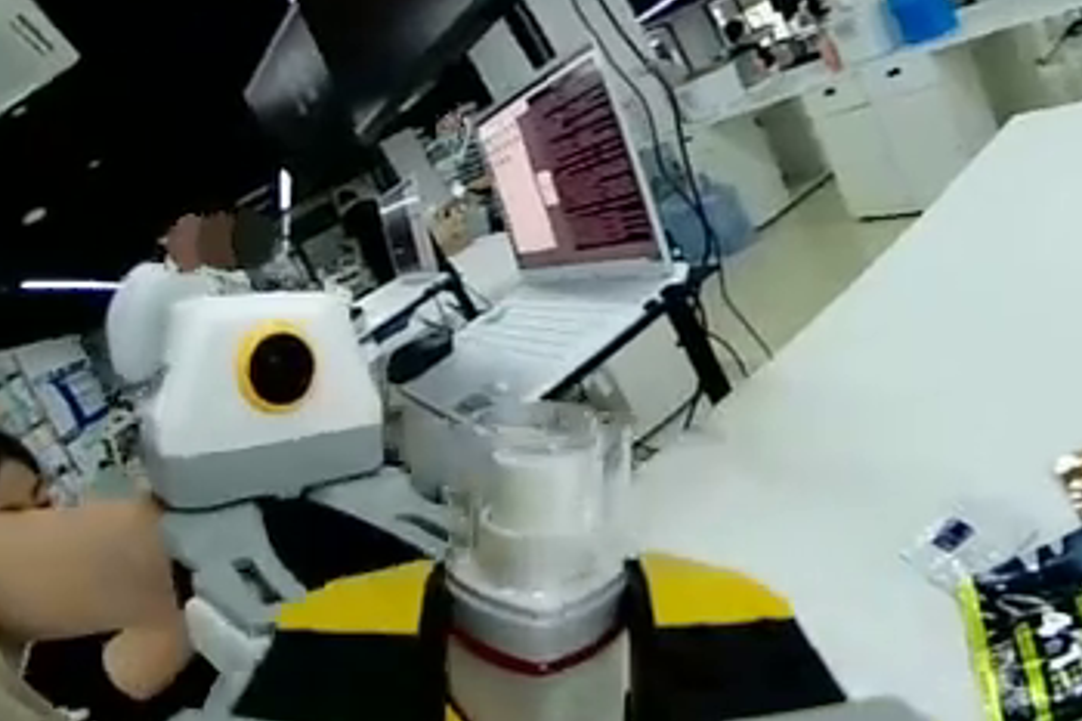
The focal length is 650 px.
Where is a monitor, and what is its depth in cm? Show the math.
Location: (564, 168)
Endpoints: (535, 83), (596, 266)
Size in the image = sqrt((596 - 535)^2 + (266 - 83)^2) = 193 px
Physical size: about 21.5 cm
Depth = focal length * physical size / size in the image = 650 * 21.5 / 193 = 72.4 cm
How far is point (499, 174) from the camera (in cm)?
87.5
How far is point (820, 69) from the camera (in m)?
2.911
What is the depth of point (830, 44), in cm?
271.8
